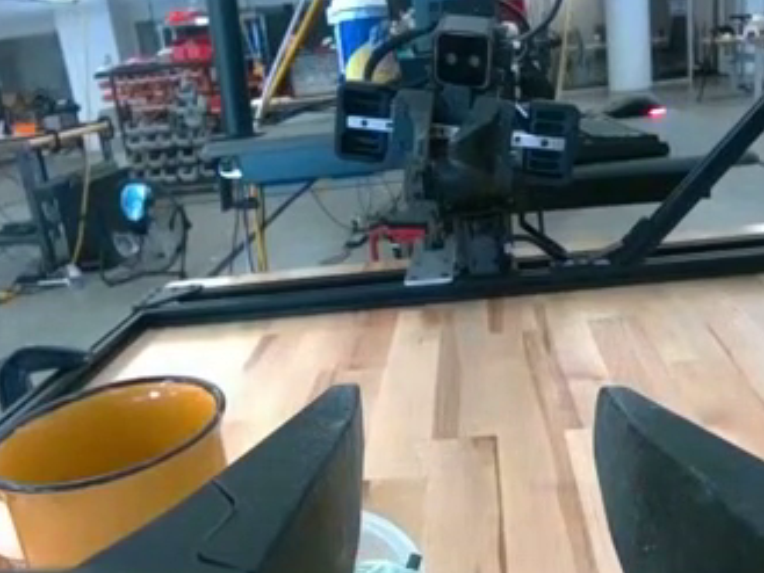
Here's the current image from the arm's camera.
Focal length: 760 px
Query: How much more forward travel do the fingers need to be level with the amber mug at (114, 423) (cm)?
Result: 19.8 cm.
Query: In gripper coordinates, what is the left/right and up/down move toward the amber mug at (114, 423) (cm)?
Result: 14.4 cm left; 11.6 cm down.
